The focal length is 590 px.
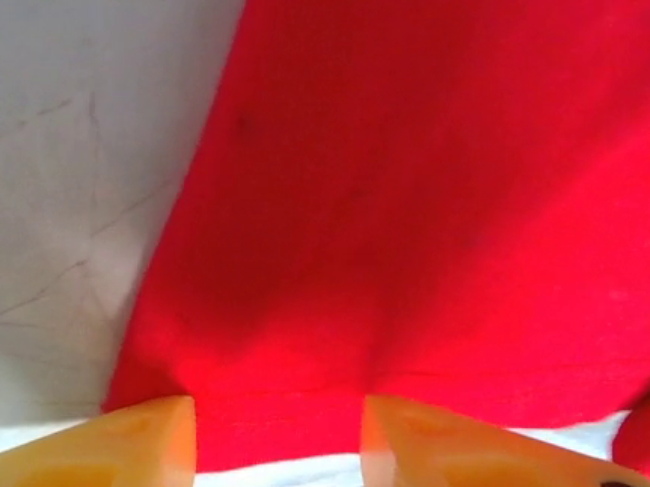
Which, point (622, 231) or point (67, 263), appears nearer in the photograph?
point (67, 263)

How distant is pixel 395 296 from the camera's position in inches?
3.57

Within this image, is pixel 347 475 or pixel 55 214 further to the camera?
pixel 347 475

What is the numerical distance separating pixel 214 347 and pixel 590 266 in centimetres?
6.3

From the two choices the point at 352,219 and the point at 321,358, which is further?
the point at 321,358

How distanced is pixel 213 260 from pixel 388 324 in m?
0.034

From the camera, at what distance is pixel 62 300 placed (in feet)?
0.233

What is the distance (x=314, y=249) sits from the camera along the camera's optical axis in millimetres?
77

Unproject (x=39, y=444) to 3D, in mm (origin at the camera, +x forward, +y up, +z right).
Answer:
(71, -25, -35)

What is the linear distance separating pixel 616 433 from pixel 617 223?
0.085 meters

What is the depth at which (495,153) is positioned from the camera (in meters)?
0.075

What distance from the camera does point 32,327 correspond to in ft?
0.239

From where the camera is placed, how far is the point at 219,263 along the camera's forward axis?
0.074m

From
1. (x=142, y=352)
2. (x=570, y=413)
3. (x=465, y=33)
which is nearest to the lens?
(x=465, y=33)

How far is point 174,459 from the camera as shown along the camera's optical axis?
0.255 ft

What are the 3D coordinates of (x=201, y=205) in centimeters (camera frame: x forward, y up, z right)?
(6.6, 0.4, -1.4)

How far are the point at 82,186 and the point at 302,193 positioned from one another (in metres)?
0.025

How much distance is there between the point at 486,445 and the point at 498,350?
3.6cm

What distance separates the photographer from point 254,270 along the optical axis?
0.076 m

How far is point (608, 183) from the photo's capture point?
0.086 meters

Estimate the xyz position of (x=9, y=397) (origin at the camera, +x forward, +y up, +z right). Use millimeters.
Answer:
(83, -22, -45)

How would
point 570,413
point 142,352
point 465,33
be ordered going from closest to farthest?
point 465,33 < point 142,352 < point 570,413
